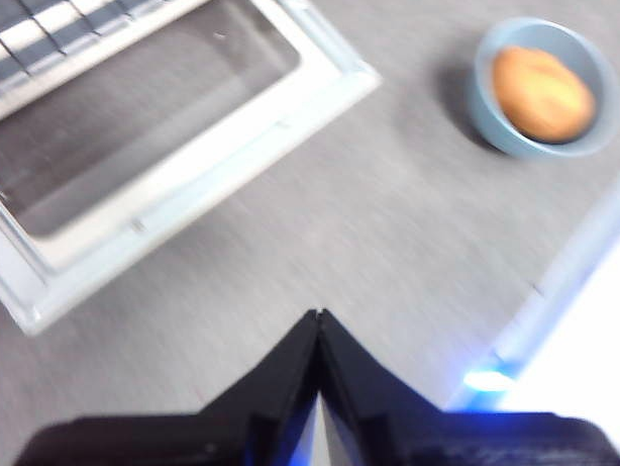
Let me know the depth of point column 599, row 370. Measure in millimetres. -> 375 millimetres
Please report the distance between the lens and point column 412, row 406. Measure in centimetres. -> 7.9 centimetres
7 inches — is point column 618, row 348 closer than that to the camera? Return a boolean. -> false
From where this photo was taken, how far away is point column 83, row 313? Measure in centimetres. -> 32.2 centimetres
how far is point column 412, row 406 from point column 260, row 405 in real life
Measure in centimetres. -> 2.6 centimetres
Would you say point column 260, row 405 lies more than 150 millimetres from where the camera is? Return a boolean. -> false
